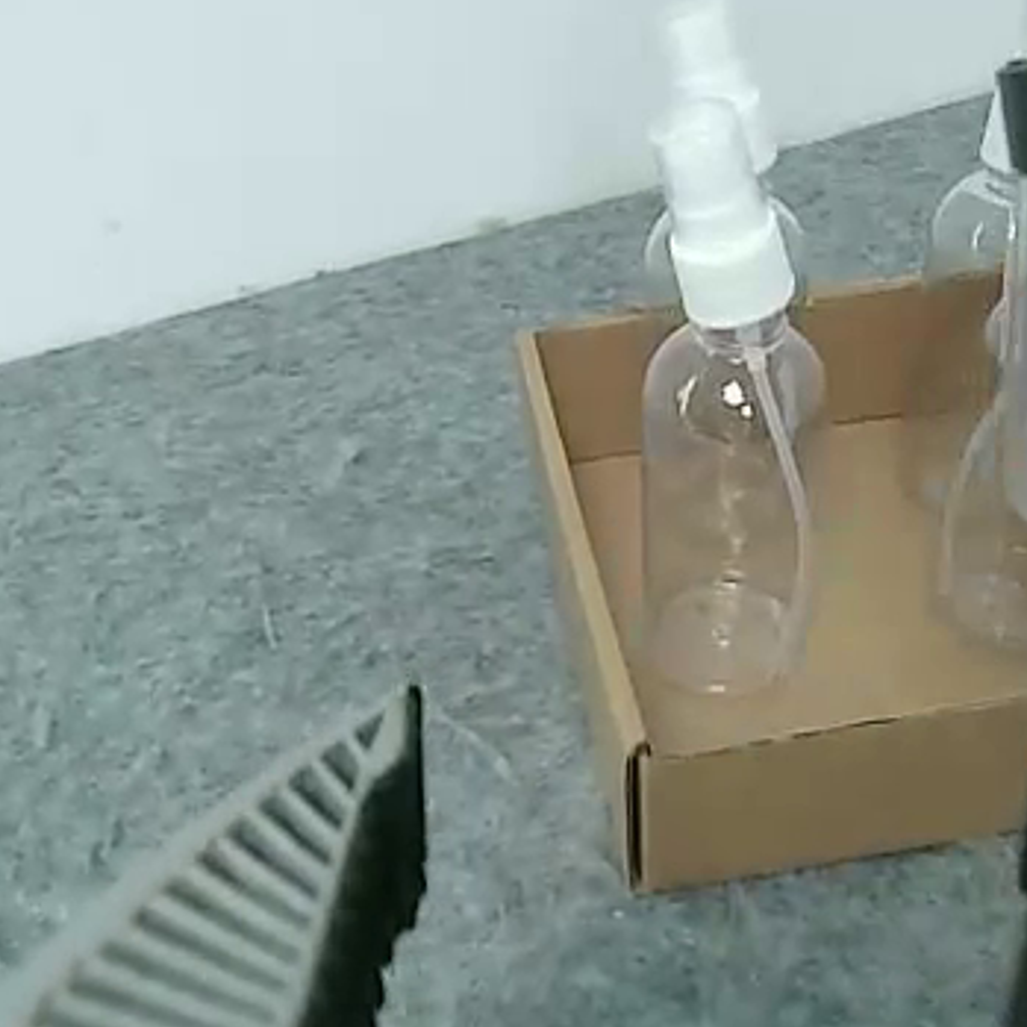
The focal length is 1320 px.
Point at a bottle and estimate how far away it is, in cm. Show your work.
Position in the image: (731, 384)
Endpoints: (646, 394), (823, 401)
Apparent size = √((823 − 646)² + (401 − 394)²) = 177 px
Physical size ≈ 3.9 cm
Depth = focal length × physical size / apparent size = 1320 × 3.9 / 177 = 29.1 cm
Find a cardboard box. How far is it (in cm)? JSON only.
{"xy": [901, 737], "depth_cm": 26.6}
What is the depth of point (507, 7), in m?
0.486
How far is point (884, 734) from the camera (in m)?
0.264
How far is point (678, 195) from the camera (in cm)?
25.8
